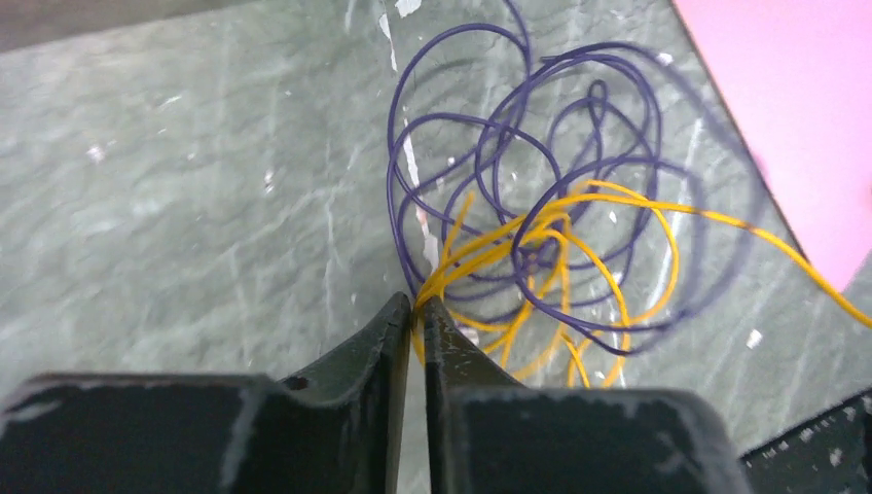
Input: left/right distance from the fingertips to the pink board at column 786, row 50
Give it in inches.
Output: 6.7 in right, approximately.
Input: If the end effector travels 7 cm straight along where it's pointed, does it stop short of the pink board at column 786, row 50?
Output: yes
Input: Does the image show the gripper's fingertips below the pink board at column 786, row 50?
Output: Yes.
